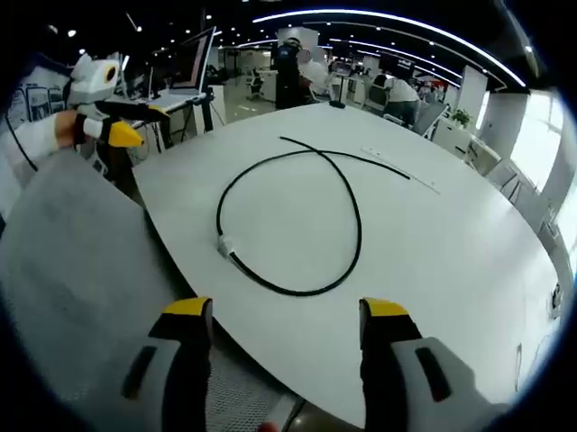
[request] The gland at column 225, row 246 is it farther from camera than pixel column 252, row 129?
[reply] no
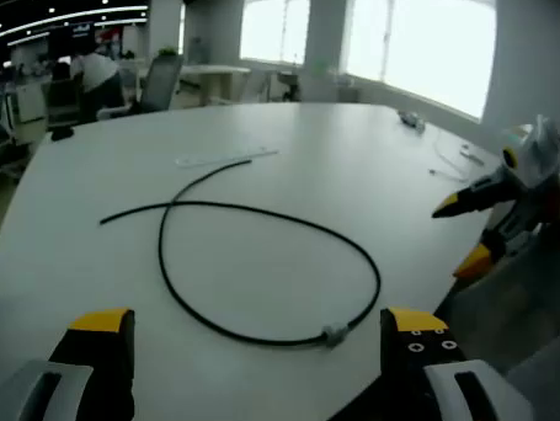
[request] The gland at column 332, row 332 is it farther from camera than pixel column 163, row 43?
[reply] no
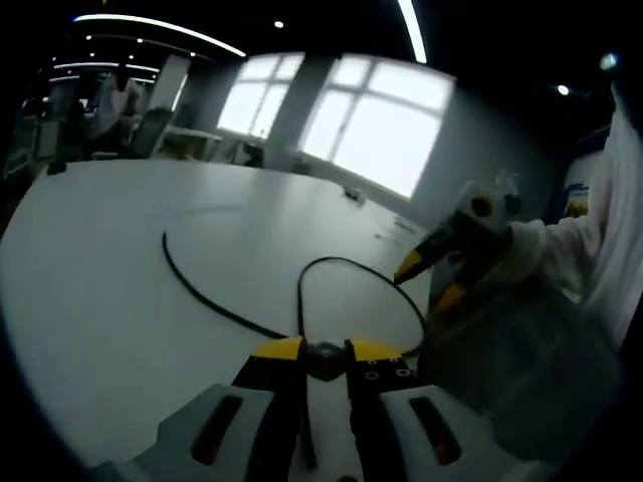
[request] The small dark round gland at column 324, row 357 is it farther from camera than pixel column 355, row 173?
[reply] no
